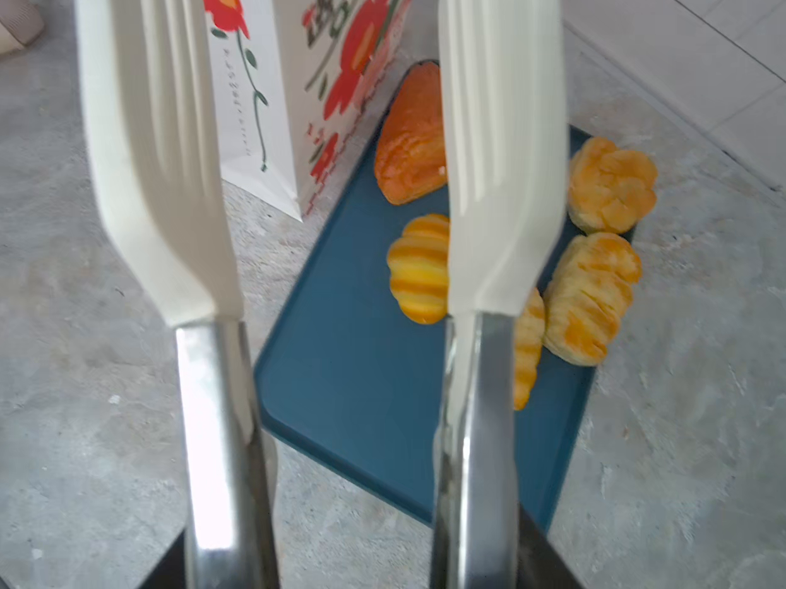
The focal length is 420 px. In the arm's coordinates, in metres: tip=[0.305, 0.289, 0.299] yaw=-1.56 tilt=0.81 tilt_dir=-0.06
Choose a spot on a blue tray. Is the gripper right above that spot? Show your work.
Blue tray: pixel (349, 370)
Going straight down, the gripper lands at: (322, 425)
Error right in the image ≈ 0.022 m
Error up in the image ≈ 0.041 m
Image right, in the arm's axes = (cos(yaw), sin(yaw)) = (cos(-1.56), sin(-1.56)) = (0.011, -1.000)
Image up, in the arm's axes = (-sin(yaw), cos(yaw)) = (1.000, 0.011)
Move = error right × image right + error up × image up = 0.022 × (0.011, -1.000) + 0.041 × (1.000, 0.011) = (0.041, -0.022) m
Goal = tip + move = (0.305, 0.289) + (0.041, -0.022) = (0.346, 0.267) m
Length of the move = √(0.041² + (-0.022)²) = 0.047 m
Lined up (within 0.02 m)? 0.047 ≥ 0.02, so no
